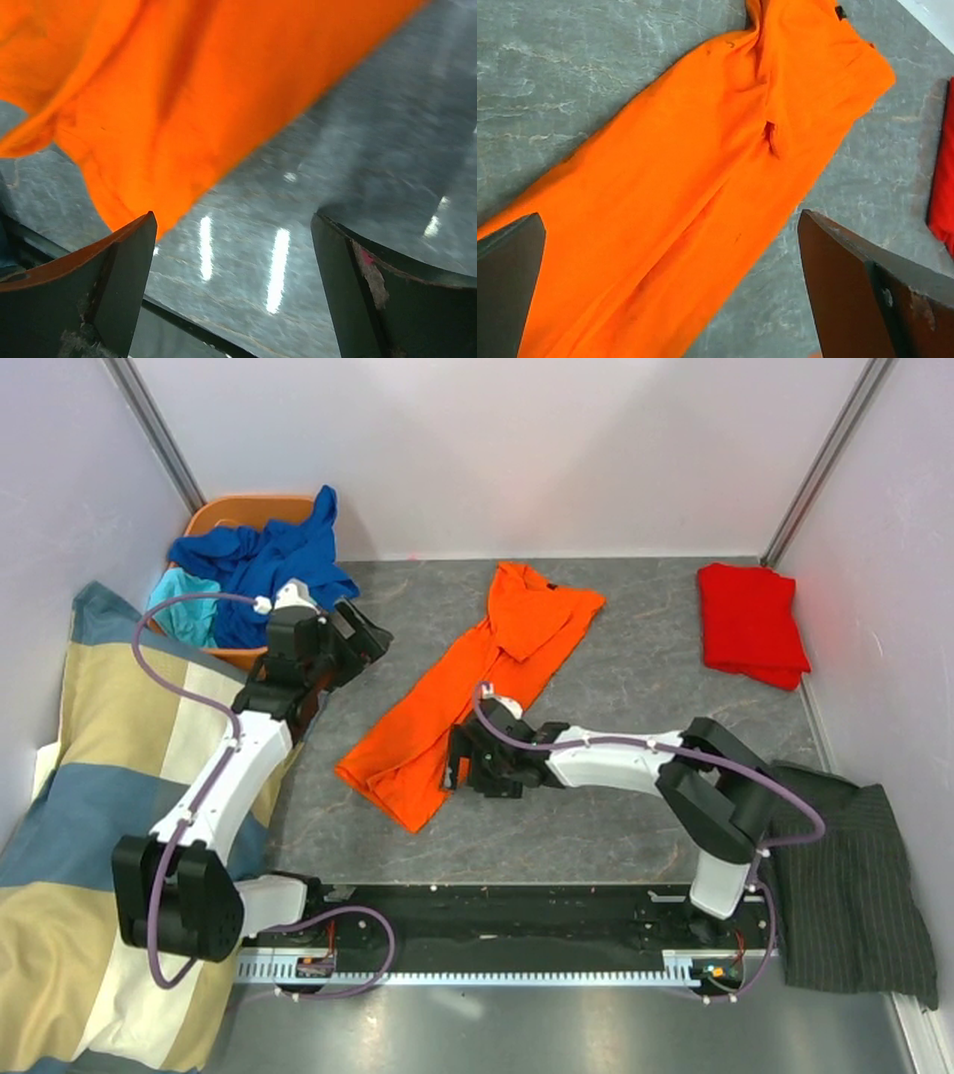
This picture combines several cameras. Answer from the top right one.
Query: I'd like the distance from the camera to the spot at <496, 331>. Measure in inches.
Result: The spot at <496, 331> is at a depth of 4.2 inches.
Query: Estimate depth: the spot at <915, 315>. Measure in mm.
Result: Relative to the camera, the spot at <915, 315> sits at a depth of 81 millimeters.
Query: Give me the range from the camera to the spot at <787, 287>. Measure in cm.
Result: The distance from the camera to the spot at <787, 287> is 48.5 centimeters.
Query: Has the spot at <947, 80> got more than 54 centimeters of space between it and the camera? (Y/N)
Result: Y.
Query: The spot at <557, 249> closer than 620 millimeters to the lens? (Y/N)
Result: Y.
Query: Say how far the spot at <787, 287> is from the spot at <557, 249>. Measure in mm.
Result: Between the spot at <787, 287> and the spot at <557, 249>, the distance is 264 millimeters.
